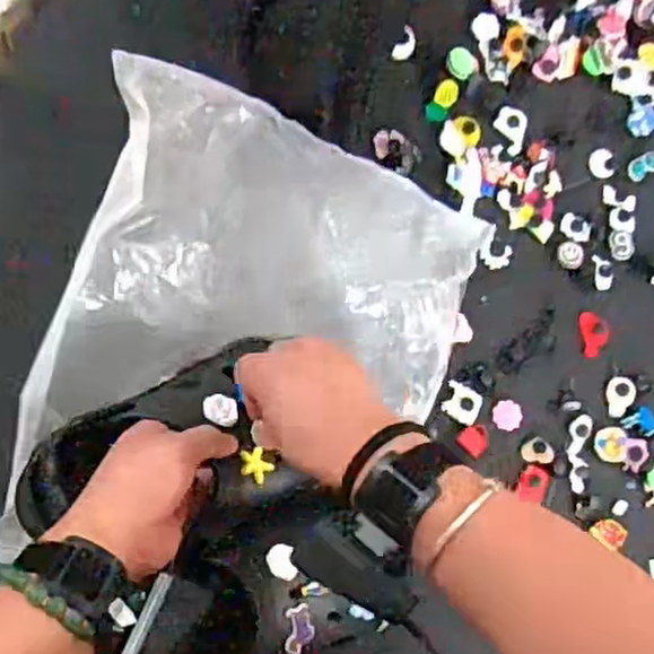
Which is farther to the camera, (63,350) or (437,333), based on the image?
(437,333)

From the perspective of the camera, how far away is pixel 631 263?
0.711 meters

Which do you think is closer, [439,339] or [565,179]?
[439,339]

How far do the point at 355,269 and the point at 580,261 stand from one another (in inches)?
8.57

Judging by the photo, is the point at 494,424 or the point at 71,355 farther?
the point at 494,424

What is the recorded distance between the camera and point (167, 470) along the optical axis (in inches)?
17.28

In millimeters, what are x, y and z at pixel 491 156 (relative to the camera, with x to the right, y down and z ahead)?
(138, -137, 699)

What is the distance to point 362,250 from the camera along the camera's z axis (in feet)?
1.947

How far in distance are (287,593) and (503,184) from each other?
399 mm

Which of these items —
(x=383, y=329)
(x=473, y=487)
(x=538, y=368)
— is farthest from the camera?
(x=538, y=368)

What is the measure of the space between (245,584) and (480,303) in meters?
0.318

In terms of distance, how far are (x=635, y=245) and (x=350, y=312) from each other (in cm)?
28.4

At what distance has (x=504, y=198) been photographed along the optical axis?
2.268 feet

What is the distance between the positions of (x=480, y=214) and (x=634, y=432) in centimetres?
22.6

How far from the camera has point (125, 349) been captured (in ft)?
1.862

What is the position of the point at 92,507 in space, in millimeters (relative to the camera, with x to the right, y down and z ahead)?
(-128, 99, 411)

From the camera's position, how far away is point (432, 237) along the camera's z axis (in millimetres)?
624

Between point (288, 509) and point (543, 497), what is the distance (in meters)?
0.244

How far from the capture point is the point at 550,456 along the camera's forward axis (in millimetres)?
642

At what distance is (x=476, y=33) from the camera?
72.1cm

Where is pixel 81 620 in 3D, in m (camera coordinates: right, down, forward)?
(-0.121, 0.145, 0.363)

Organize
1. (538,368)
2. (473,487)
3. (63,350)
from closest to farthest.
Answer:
(473,487), (63,350), (538,368)

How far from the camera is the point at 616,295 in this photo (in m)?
0.698
